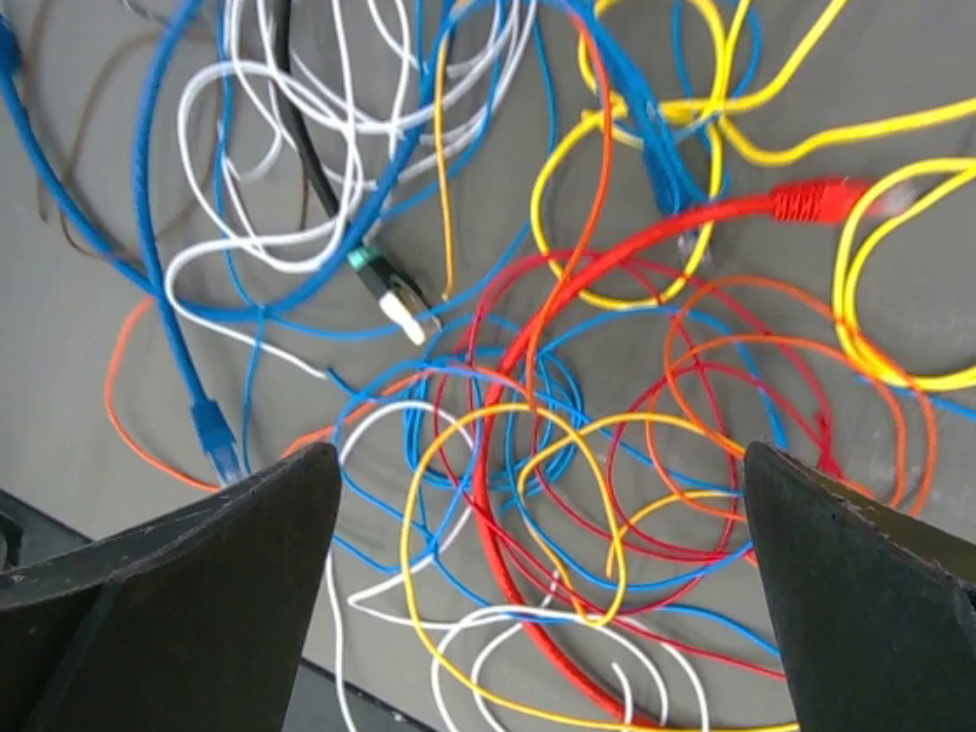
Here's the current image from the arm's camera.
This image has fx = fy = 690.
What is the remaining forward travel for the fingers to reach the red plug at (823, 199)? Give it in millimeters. 100mm
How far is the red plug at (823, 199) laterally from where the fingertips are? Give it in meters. Right 0.089m
